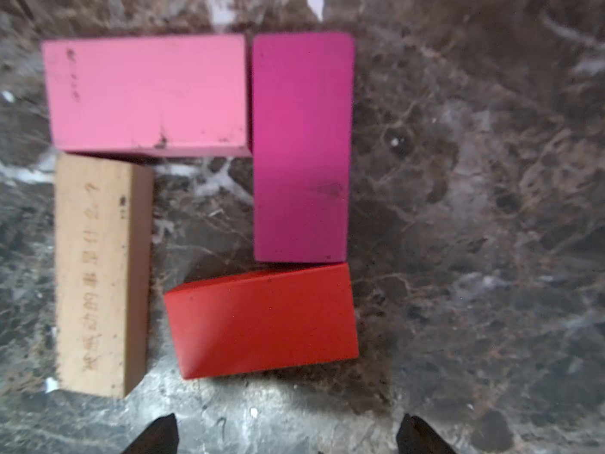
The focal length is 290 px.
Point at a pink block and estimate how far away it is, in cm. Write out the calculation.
Pixel: (141, 95)
Opposite edges: (47, 100), (246, 95)
Size in pixels = √((246 - 47)² + (100 - 95)²) = 199 px
True size ≈ 6.0 cm
Depth = focal length × true size / size in pixels = 290 × 6.0 / 199 = 8.7 cm
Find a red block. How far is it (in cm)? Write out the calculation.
Pixel: (264, 319)
Opposite edges: (171, 332), (353, 308)
Size in pixels = √((353 - 171)² + (332 - 308)²) = 184 px
True size ≈ 6.0 cm
Depth = focal length × true size / size in pixels = 290 × 6.0 / 184 = 9.5 cm
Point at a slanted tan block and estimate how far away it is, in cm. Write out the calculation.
Pixel: (101, 189)
Opposite edges: (101, 395), (104, 159)
Size in pixels = √((104 - 101)² + (395 - 159)²) = 236 px
True size ≈ 7.5 cm
Depth = focal length × true size / size in pixels = 290 × 7.5 / 236 = 9.2 cm
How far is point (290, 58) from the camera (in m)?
0.081
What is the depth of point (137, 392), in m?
0.117
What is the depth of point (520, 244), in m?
0.100
